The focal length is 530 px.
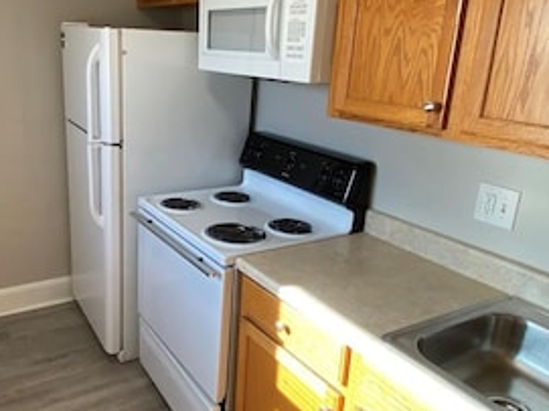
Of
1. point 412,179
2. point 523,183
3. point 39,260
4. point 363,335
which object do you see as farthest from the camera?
point 39,260

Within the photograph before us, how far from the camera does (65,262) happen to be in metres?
3.15

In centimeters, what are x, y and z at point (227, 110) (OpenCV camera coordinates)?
(-25, -47, 257)

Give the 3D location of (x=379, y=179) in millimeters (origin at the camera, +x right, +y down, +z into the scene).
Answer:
(376, -101, 2086)

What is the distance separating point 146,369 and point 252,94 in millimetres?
1462

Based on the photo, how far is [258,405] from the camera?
1.85 metres

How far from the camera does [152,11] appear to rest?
3108 mm

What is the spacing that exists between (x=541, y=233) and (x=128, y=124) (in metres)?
1.61

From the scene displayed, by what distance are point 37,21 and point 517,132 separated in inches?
96.6

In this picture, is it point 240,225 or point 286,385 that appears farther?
point 240,225

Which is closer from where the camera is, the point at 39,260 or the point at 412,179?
the point at 412,179

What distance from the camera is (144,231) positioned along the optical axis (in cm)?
233

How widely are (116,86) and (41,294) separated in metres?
1.59

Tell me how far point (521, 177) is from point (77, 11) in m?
2.37

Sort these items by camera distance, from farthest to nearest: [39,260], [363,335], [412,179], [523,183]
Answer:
[39,260]
[412,179]
[523,183]
[363,335]

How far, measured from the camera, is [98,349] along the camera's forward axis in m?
2.74

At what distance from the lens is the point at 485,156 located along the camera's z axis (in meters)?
1.75

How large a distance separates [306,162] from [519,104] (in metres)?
1.07

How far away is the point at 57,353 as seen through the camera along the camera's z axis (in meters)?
2.68

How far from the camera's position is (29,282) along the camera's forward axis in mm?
3047

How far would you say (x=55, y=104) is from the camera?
2.87 metres

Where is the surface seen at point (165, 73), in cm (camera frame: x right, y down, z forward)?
(-51, -59, 232)
